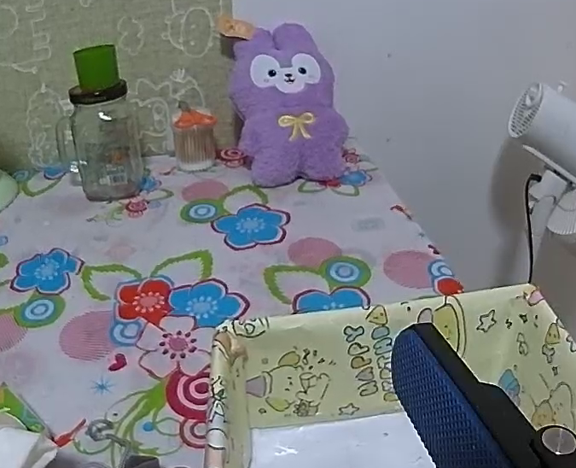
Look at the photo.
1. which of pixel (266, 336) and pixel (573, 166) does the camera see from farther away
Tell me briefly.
It would be pixel (573, 166).
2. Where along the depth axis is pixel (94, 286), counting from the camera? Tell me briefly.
0.469 metres or so.
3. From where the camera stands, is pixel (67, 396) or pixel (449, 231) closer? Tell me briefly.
That would be pixel (67, 396).
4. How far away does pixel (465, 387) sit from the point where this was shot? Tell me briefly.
0.095 metres, roughly.
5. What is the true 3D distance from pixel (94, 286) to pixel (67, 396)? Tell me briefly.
Around 0.141 metres, point to point.
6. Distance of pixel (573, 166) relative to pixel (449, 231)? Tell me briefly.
roughly 0.280 metres
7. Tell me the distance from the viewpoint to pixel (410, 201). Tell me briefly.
About 0.872 metres from the camera.
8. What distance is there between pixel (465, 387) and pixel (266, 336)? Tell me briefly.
roughly 0.193 metres
